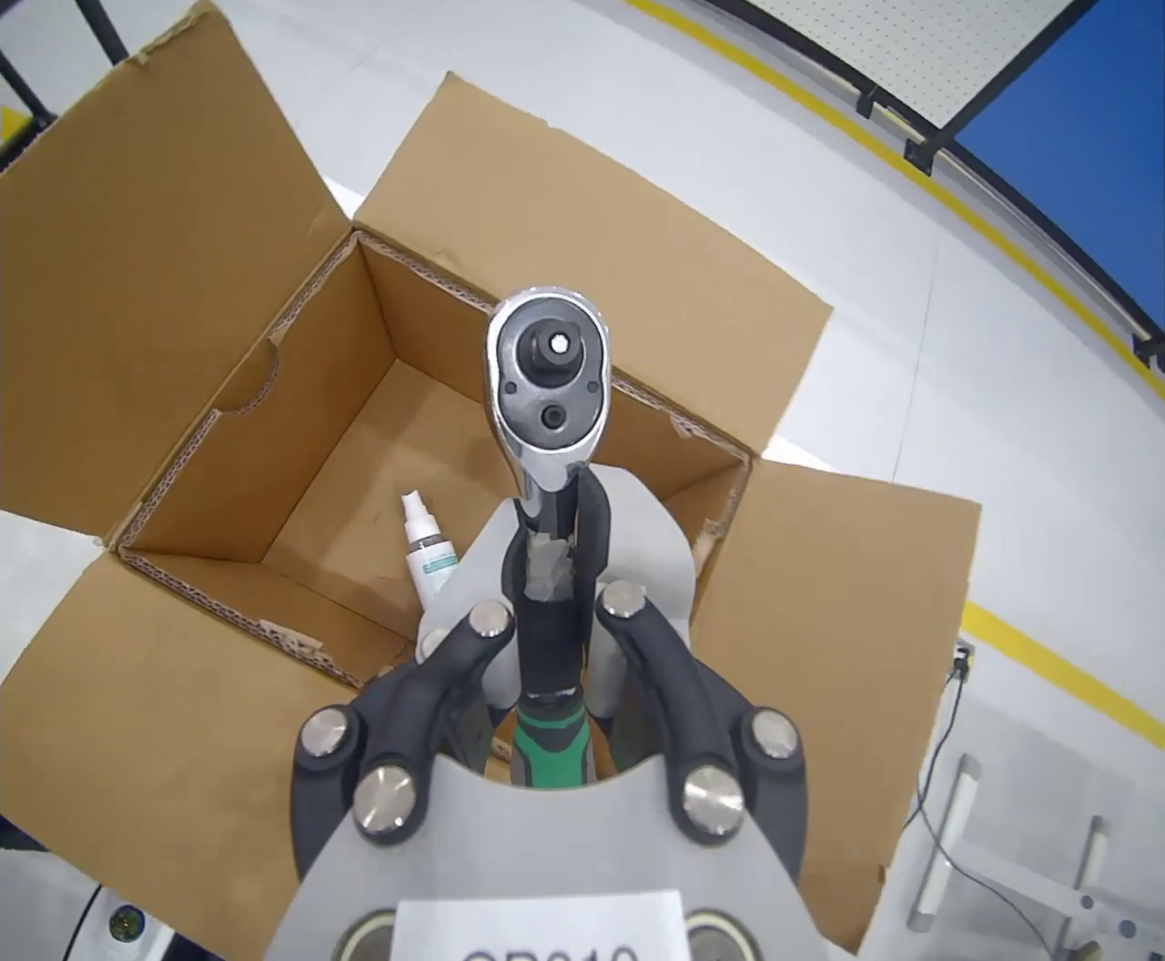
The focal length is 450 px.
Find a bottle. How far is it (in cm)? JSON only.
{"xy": [427, 547], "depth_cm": 35.3}
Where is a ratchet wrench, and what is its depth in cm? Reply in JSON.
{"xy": [550, 384], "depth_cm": 10.4}
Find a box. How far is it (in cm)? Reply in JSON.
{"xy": [582, 228], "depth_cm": 28.7}
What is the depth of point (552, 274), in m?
0.28
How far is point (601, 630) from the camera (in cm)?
8.4
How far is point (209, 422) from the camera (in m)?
0.24
